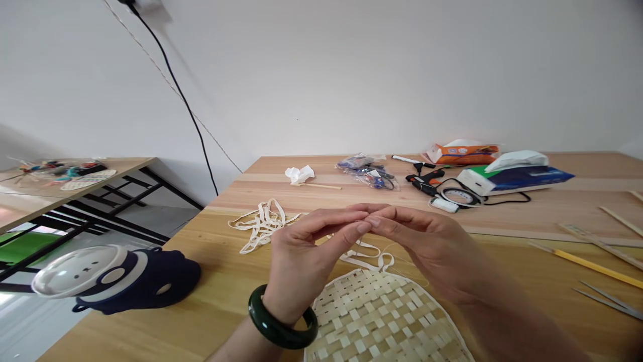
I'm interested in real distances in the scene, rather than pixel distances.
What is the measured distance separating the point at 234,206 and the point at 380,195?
0.440 metres

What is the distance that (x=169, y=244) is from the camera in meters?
0.412

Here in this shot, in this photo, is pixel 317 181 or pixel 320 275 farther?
pixel 317 181

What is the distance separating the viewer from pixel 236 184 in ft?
2.007

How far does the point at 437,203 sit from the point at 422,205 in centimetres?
3.4

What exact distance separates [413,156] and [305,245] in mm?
622

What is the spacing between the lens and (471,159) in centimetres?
50.7

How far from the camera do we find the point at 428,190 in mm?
418

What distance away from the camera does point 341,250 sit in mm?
134

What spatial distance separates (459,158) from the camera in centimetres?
50.6

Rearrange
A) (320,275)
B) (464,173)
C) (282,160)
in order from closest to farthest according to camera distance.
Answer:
(320,275) → (464,173) → (282,160)

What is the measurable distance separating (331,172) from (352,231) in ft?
1.479

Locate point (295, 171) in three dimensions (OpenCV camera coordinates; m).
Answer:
(-0.084, -0.049, 0.557)

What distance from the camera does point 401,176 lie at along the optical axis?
50.2 centimetres

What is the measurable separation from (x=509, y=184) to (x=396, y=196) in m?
0.256

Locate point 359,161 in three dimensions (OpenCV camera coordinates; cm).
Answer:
(12.7, -8.6, 50.8)

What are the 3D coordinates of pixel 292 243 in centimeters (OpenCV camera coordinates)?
(-2.3, 7.2, 13.9)

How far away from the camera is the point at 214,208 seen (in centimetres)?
49.4

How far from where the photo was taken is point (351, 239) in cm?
13.7

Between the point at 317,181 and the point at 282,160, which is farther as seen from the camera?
the point at 282,160

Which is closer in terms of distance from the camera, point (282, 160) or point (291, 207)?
point (291, 207)

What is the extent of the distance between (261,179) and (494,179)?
2.248 feet

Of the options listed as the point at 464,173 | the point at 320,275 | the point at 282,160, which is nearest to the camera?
the point at 320,275
